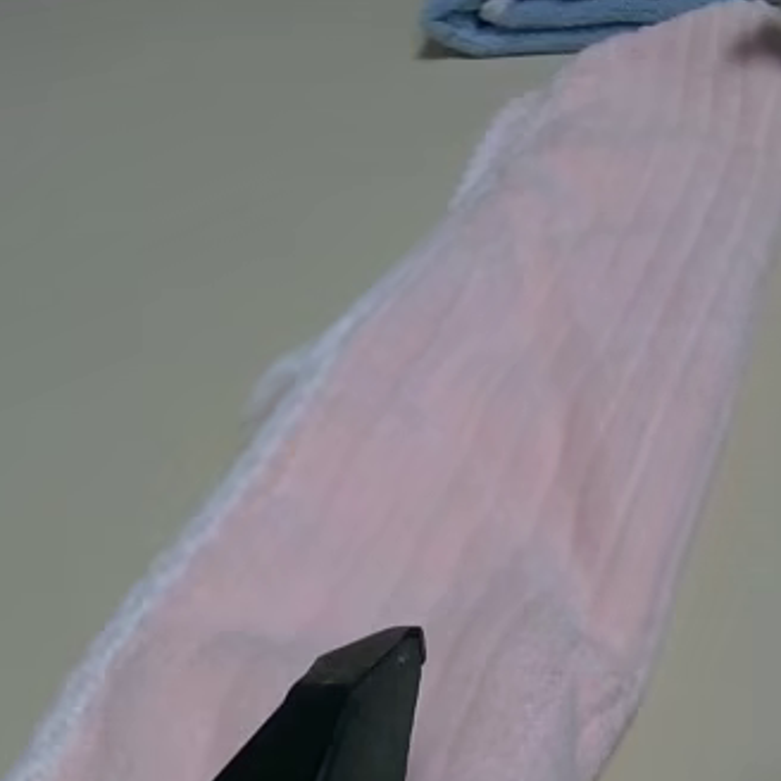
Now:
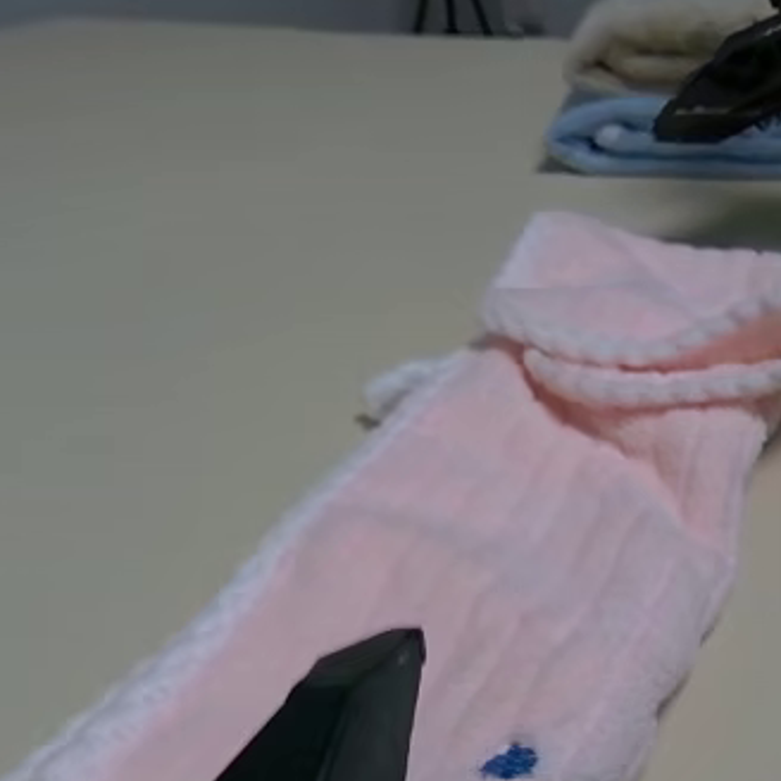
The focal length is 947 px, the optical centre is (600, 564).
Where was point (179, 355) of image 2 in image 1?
[25, 351]
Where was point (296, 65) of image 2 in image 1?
out of view
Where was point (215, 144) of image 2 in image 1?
[36, 50]
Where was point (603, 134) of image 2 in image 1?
[489, 7]
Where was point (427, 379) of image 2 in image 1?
[318, 366]
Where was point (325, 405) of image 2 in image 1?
[203, 405]
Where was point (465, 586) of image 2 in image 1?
hidden
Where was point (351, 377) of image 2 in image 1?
[230, 362]
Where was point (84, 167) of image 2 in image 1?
out of view
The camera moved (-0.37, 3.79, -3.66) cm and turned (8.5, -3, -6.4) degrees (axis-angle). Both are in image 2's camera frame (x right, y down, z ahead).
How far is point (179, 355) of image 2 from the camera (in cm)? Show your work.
Match in image 1: (25, 351)
Lens distortion: small
Without the rotation = (25, 351) rotated by (-8.5, 3, 6.4) degrees = (122, 442)
Parallax in y = 442 - 355 = 87 px
Pixels from centre = 442 - 564 = -122 px
Depth = (focal length * move down - pixels from centre * move ahead) / parallax = (947 * 3.79 - (-122) * (-3.66)) / 87 = (3589.13 - 446.52) / 87 = 3142.61 / 87 = 36.1 cm
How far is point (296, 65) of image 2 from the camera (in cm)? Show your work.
Match in image 1: out of view, so can't triangulate
Depth ~ 77.7 cm
